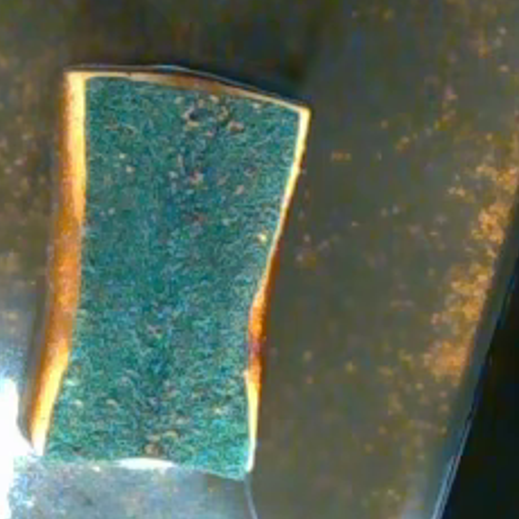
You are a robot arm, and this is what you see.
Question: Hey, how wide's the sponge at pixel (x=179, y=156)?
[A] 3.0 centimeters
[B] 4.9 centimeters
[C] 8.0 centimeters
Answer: B

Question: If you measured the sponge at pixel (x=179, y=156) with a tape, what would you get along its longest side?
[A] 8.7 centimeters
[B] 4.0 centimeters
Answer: A

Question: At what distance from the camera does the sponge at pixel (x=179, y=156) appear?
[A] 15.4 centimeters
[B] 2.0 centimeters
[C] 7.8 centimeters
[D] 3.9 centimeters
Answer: A

